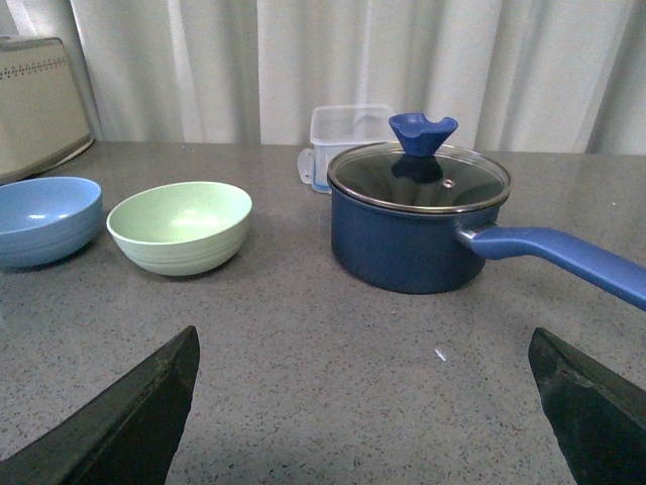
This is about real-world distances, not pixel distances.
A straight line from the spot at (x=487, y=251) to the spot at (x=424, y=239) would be 4.9cm long.
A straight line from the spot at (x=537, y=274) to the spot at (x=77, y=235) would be 45.5cm long.
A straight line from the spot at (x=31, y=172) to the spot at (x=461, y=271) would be 62.7cm long.
